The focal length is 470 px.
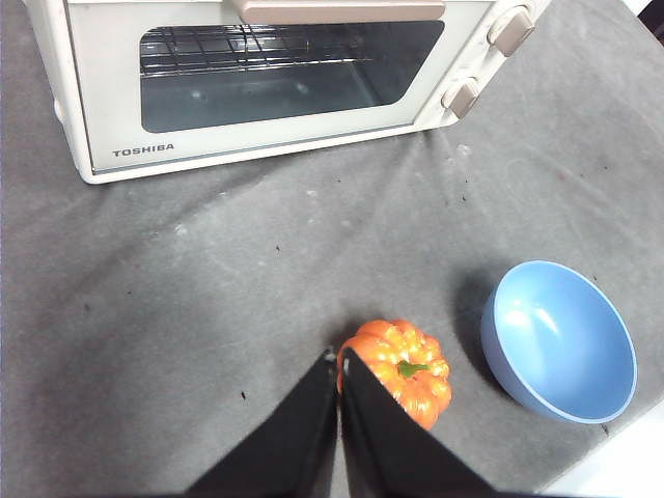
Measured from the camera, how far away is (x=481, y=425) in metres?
0.39

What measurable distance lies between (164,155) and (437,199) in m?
0.27

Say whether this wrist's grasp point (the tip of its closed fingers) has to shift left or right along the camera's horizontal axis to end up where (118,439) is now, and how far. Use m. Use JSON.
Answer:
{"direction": "left", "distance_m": 0.139}

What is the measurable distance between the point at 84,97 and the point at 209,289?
0.16 meters

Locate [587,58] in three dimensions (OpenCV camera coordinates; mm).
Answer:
(392, -303, 749)

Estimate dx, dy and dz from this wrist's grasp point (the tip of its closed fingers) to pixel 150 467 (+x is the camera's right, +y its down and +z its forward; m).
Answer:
(-0.118, 0.110, 0.164)

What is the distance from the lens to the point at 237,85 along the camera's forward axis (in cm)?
37.2

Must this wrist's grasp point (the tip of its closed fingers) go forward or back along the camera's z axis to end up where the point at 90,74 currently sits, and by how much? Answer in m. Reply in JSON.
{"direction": "forward", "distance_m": 0.129}

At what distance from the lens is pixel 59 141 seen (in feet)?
1.24

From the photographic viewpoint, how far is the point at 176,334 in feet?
1.11

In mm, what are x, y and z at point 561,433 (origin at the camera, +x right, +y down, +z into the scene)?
(192, 159, 411)

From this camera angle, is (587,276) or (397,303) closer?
(397,303)

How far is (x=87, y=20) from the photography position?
23.3cm

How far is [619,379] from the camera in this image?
1.310 ft

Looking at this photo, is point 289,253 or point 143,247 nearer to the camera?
point 143,247

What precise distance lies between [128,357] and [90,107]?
0.16 m

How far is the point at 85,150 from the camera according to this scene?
314 millimetres

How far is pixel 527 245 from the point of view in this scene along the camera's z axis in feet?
1.66

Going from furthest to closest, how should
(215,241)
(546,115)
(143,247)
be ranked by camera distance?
(546,115) > (215,241) > (143,247)

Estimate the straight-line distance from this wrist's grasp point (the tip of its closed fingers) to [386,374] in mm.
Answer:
189

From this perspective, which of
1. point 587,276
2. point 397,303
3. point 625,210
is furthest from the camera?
point 625,210

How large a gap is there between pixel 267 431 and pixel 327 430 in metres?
0.01

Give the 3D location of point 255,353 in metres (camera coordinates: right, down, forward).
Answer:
(-0.063, 0.077, 0.352)

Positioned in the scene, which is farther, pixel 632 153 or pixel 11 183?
pixel 632 153

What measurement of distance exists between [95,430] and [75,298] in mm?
90

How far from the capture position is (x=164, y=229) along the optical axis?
37.1 centimetres

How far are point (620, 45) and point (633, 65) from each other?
0.165 feet
